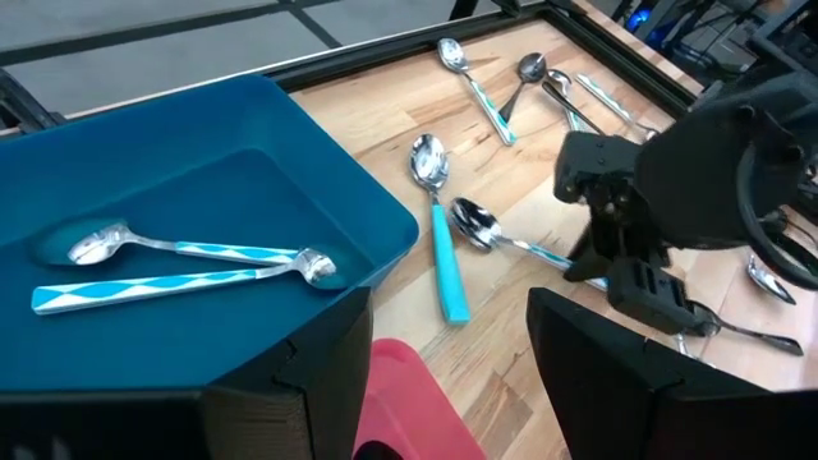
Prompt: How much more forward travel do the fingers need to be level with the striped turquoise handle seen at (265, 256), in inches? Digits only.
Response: 7

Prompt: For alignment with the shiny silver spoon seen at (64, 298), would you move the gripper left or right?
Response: left

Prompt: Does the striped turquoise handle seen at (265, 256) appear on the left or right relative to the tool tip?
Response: left

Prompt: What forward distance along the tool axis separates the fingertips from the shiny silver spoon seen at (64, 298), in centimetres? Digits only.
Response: 12

